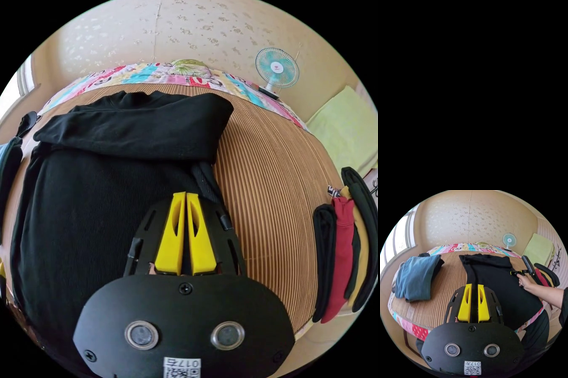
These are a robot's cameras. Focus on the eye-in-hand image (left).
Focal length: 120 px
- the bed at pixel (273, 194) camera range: 19 cm.
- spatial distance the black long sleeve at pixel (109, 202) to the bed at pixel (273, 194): 27 cm.
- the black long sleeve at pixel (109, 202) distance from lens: 13 cm.
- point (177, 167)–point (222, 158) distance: 9 cm.
